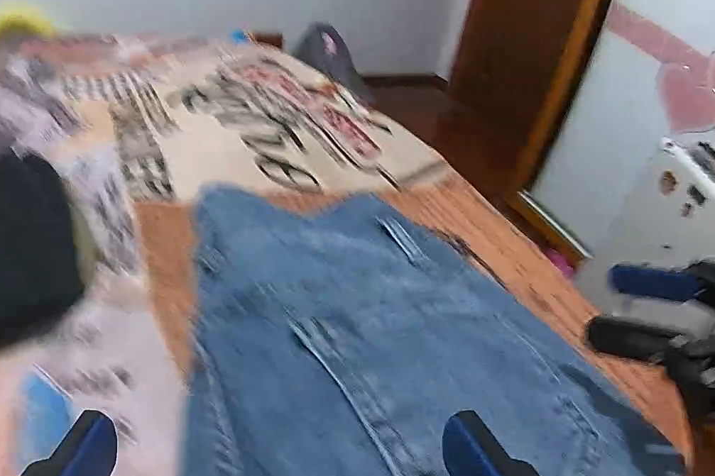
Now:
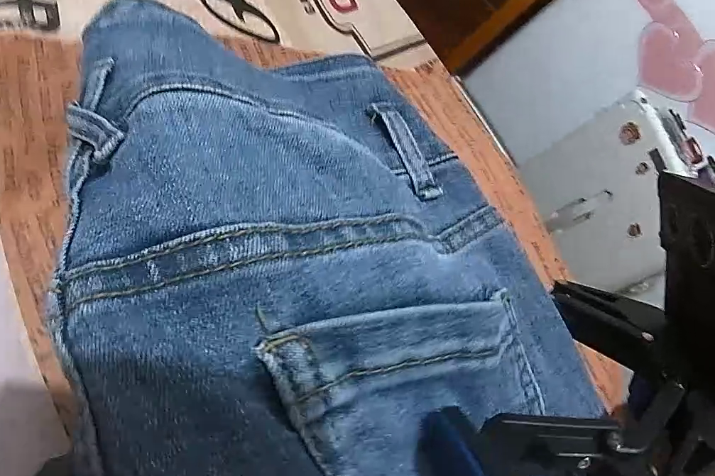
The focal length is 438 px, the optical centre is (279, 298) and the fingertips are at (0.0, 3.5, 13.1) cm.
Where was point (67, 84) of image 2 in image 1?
[185, 229]
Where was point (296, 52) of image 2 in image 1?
[331, 193]
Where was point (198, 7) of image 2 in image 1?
[258, 173]
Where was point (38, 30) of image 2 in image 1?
[163, 200]
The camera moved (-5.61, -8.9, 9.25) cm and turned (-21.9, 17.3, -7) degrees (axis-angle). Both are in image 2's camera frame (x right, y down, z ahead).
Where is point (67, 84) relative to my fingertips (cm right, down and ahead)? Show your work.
Same point in image 1: (185, 229)
Lens distortion: too large to triangulate
Depth ≈ 16.5 cm
Right of the camera ≈ -9.6 cm
Down from the camera ≈ -9.7 cm
Offset = (right, down, depth) - fingertips = (-9.6, -9.7, 16.5) - (0.0, 3.5, 13.1) = (-9.6, -13.2, 3.4) cm
Would closing now pinch that exact spot? no
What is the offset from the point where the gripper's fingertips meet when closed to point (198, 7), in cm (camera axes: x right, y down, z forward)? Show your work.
Same point in image 1: (258, 173)
Lens distortion: too large to triangulate
Depth ≈ 21.7 cm
Right of the camera ≈ -4.9 cm
Down from the camera ≈ -17.5 cm
Offset = (right, down, depth) - fingertips = (-4.9, -17.5, 21.7) - (0.0, 3.5, 13.1) = (-4.9, -21.0, 8.6) cm
Would closing now pinch that exact spot? no
